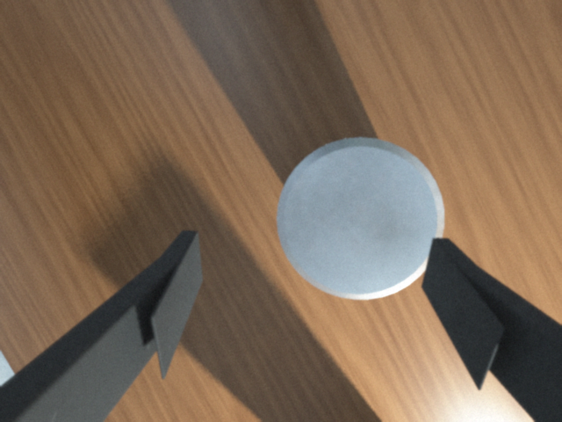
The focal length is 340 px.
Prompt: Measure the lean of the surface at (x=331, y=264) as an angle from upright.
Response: Approximately 90 degrees

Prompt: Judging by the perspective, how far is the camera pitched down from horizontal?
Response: Approximately 78 degrees

